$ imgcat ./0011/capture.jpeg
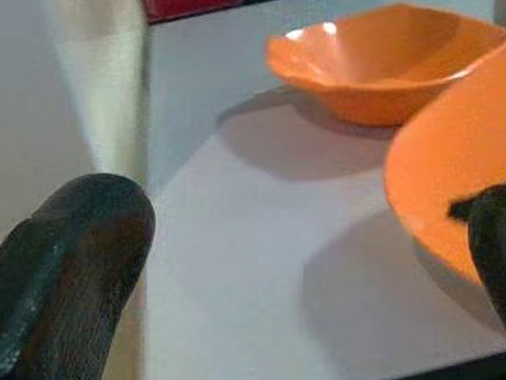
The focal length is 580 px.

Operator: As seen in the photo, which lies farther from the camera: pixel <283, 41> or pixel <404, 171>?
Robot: pixel <283, 41>
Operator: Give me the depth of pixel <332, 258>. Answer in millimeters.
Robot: 339 mm
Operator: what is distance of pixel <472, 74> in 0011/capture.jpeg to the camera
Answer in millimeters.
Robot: 326 mm
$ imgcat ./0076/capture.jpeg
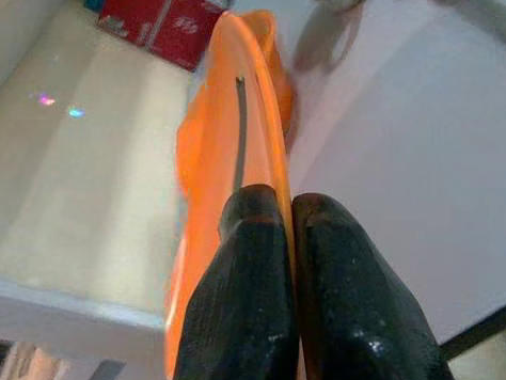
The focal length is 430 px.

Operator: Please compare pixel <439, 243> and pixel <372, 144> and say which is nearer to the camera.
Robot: pixel <439, 243>
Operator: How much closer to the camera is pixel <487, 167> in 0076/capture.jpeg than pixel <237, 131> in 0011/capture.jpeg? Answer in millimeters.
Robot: 320 mm
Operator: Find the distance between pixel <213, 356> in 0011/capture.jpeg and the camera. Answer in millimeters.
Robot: 291 mm
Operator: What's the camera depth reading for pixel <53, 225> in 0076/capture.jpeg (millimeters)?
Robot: 492 mm
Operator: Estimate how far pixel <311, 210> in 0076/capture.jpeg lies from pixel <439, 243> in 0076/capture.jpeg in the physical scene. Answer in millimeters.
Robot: 136 mm
